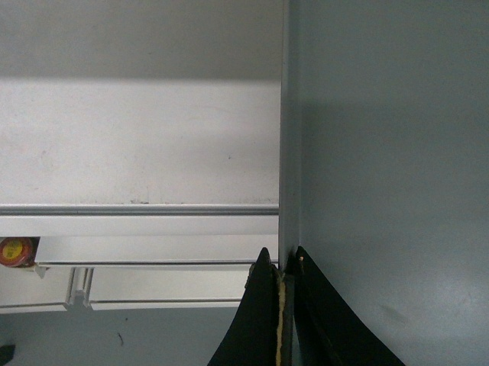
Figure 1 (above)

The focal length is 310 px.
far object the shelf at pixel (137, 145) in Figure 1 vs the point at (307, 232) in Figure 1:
shelf at pixel (137, 145) in Figure 1
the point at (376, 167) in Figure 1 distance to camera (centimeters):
11
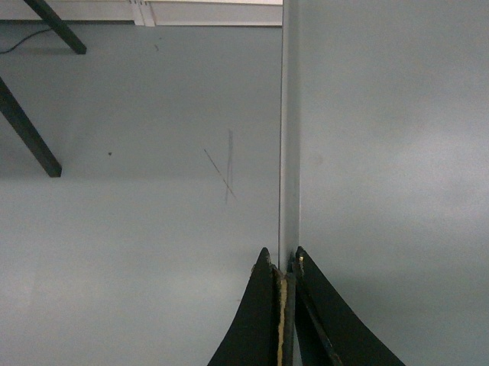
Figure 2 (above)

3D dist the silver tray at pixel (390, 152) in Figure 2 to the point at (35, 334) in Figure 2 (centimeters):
105
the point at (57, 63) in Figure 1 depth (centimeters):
29
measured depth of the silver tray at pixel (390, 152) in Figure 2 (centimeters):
12
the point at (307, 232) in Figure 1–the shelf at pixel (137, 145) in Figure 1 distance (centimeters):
20
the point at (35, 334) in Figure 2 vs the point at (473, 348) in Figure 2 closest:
point at (473, 348) in Figure 2
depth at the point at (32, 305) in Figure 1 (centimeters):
70
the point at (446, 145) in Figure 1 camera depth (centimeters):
12
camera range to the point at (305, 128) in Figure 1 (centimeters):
12
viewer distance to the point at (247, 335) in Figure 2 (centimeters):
6
